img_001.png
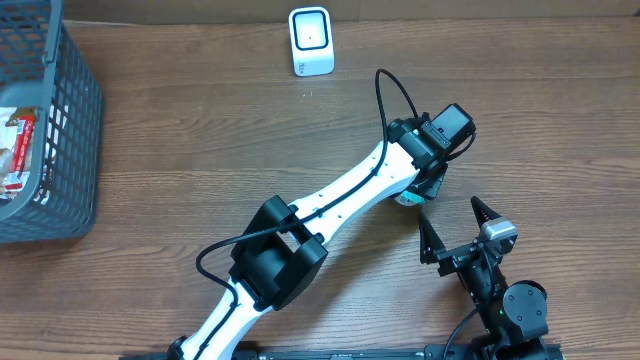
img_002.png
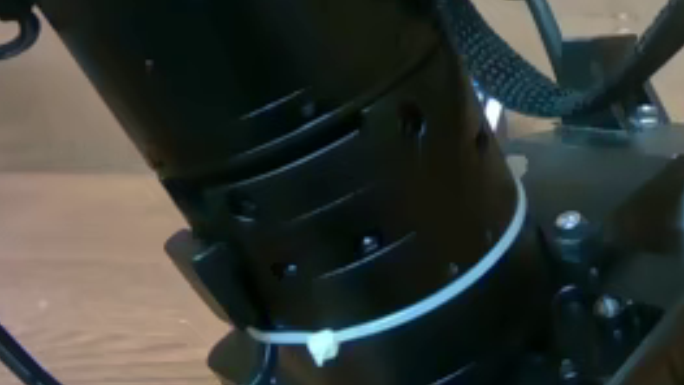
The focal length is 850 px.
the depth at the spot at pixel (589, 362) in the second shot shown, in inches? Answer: 5.6
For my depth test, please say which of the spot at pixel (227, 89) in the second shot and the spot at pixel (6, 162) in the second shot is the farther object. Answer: spot at pixel (6, 162) in the second shot
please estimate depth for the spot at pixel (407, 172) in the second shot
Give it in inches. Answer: 5.1
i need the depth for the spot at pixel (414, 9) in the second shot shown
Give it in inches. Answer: 5.1
